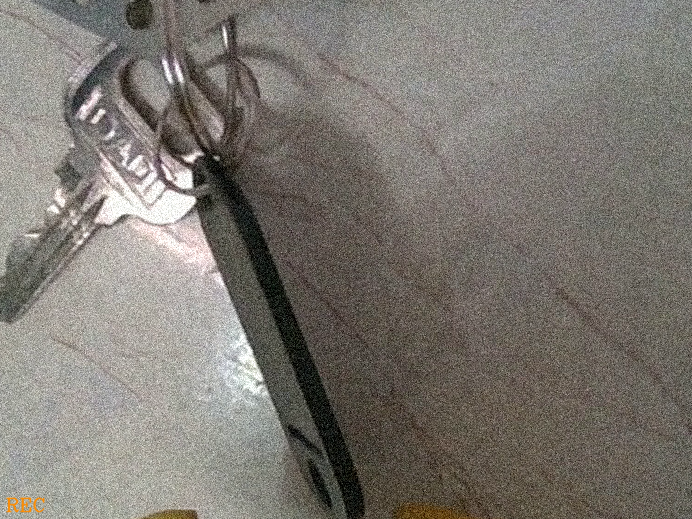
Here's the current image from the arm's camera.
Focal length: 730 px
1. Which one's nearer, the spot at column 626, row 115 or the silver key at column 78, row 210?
spot at column 626, row 115
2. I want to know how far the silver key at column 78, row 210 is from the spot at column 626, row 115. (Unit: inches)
2.9
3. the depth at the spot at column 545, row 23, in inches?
3.1
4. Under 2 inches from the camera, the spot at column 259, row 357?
No
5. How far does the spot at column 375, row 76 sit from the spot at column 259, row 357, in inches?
1.5
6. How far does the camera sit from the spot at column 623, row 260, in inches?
3.3
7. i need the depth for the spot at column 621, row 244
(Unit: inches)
3.2
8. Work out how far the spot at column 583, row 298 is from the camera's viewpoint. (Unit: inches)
3.3
